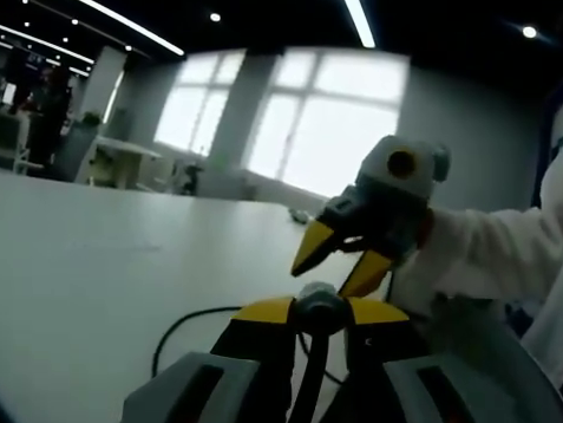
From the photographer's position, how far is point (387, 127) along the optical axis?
222.5cm

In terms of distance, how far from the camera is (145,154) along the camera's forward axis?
2.93m

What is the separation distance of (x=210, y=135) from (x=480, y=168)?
10.894 ft

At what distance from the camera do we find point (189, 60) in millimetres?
3637

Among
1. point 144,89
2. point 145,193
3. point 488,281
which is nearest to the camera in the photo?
point 488,281

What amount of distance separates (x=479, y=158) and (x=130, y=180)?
4.14m

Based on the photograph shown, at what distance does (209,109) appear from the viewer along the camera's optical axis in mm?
3345

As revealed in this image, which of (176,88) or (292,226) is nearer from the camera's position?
(292,226)

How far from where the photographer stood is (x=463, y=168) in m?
1.84

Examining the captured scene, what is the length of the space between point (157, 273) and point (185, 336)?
0.696 feet

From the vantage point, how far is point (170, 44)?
3.05 meters

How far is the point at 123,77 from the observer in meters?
4.86

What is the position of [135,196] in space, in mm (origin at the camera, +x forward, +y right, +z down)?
(1031, -691, -49)

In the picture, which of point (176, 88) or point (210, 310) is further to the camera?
point (176, 88)

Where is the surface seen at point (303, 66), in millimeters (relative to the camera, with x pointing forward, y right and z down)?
(2662, 228, -1741)

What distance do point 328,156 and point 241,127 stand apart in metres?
1.25

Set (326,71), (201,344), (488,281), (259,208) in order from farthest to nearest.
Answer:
1. (326,71)
2. (259,208)
3. (201,344)
4. (488,281)

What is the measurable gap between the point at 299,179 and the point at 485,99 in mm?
2188

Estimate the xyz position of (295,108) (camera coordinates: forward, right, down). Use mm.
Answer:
(2711, 143, -1185)

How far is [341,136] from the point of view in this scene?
246.6 cm

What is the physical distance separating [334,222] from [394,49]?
284.0 cm

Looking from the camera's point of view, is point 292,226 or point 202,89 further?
point 202,89

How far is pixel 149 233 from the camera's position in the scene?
721mm
